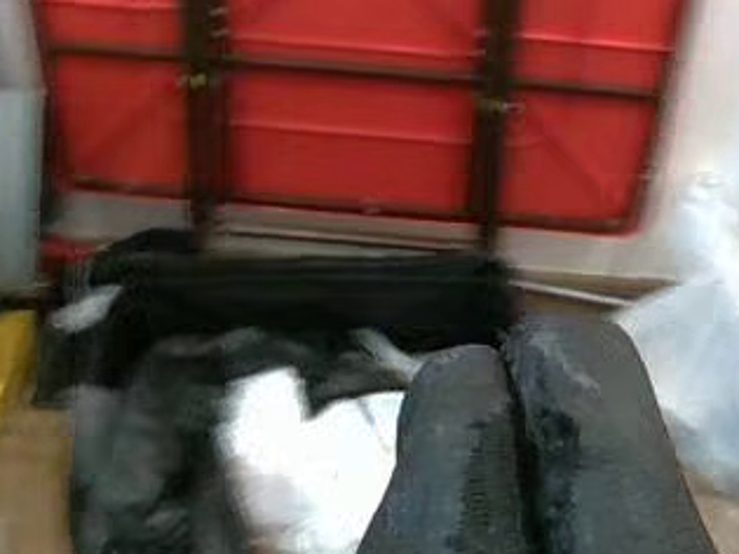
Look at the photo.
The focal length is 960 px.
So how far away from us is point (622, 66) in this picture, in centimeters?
That's 121.1 cm.
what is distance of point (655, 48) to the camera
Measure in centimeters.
Depth: 119.0 cm.
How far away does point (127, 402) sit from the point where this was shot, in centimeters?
That's 101.1 cm.
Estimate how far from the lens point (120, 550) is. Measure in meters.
Close to 0.920 m.
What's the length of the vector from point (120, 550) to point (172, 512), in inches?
I get 2.2 in.
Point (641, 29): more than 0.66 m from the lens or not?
yes
